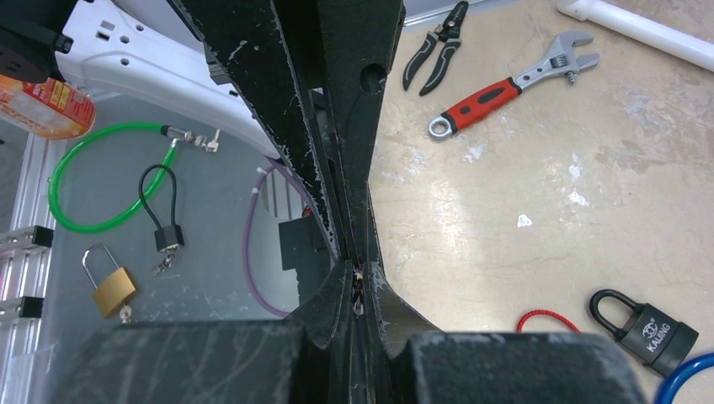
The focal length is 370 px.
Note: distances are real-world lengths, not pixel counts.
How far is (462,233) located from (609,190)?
181 mm

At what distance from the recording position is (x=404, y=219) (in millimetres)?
475

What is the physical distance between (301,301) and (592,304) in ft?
1.08

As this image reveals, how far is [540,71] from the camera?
49.3 cm

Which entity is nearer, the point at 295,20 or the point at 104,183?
the point at 295,20

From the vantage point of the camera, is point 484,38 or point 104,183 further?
point 104,183

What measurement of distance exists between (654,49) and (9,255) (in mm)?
993

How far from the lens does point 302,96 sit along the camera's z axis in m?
0.10

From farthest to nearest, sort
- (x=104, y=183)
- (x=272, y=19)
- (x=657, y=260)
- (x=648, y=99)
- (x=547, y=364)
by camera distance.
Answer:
(x=104, y=183), (x=648, y=99), (x=657, y=260), (x=272, y=19), (x=547, y=364)

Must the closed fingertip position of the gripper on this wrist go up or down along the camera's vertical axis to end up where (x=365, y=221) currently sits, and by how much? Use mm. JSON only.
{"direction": "up", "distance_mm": 21}

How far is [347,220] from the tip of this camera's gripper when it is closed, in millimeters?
26

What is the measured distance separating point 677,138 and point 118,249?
2.511 feet

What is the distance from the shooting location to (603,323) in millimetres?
379

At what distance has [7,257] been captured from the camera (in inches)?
22.57

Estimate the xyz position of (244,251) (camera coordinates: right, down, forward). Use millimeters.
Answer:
(-162, 60, 495)

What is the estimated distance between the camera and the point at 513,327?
1.339 feet

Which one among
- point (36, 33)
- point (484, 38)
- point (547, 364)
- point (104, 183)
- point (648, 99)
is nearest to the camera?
point (547, 364)

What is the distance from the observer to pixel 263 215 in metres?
0.51

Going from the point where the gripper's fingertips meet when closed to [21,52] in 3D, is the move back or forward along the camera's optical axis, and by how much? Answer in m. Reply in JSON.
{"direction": "forward", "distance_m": 0.115}

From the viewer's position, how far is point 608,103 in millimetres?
469

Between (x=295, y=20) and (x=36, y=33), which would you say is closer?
(x=295, y=20)

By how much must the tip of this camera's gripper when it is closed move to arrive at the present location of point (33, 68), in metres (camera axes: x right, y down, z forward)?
(-0.251, -0.132, 0.129)

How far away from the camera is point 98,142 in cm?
61.2

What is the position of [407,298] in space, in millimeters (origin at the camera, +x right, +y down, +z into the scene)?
(53, 110, 442)

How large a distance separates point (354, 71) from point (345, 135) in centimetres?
2.0

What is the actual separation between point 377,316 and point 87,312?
0.60 meters

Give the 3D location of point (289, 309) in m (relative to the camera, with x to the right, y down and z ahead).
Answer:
(-0.094, 0.129, 0.460)
